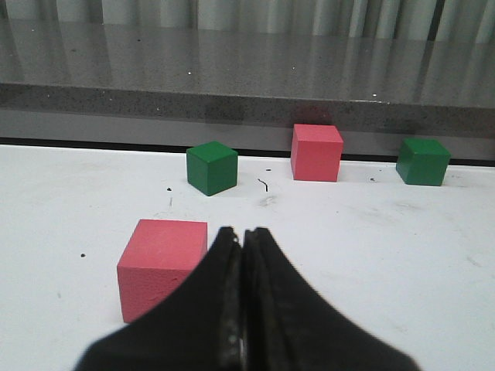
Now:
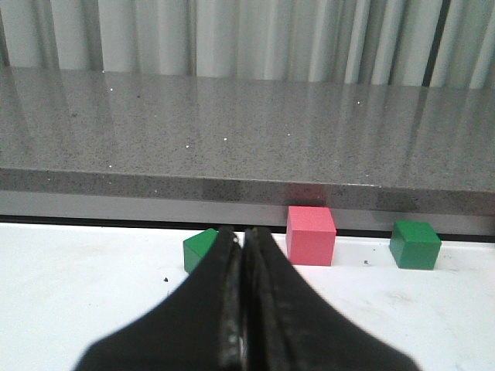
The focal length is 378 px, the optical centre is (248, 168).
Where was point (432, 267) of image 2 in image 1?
[440, 184]
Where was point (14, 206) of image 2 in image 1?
[12, 127]
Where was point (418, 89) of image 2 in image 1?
[424, 42]
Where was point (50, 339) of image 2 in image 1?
[50, 232]
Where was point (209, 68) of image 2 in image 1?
[210, 24]
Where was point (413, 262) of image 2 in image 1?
[420, 178]
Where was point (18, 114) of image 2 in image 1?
[17, 49]
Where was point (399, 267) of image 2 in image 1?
[406, 183]
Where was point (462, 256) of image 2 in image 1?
[470, 175]
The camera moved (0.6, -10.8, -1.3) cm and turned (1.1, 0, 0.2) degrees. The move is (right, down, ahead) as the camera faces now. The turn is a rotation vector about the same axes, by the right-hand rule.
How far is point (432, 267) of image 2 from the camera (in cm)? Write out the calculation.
In image 1: (440, 184)
Lens distortion: small
Without the rotation = (440, 184) rotated by (-1.1, 0, -0.2) degrees = (440, 191)
Disparity in y = 191 - 267 = -76 px
Pixels from centre = 191 - 168 = 23 px
Depth = (focal length × move down - pixels from centre × move ahead) / disparity = (378 × (-10.8) - 23 × (-1.3)) / (-76) = (-4082.4 - (-29.9)) / (-76) = -4052.5 / (-76) = 53.3 cm
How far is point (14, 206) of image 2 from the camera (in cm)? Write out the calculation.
In image 1: (12, 127)
Lens distortion: small
Without the rotation = (12, 127) rotated by (-1.1, 0, -0.2) degrees = (12, 135)
Disparity in y = 135 - 206 = -71 px
Pixels from centre = 135 - 168 = -33 px
Depth = (focal length × move down - pixels from centre × move ahead) / disparity = (378 × (-10.8) - (-33) × (-1.3)) / (-71) = (-4082.4 - 42.9) / (-71) = -4125.3 / (-71) = 58.1 cm
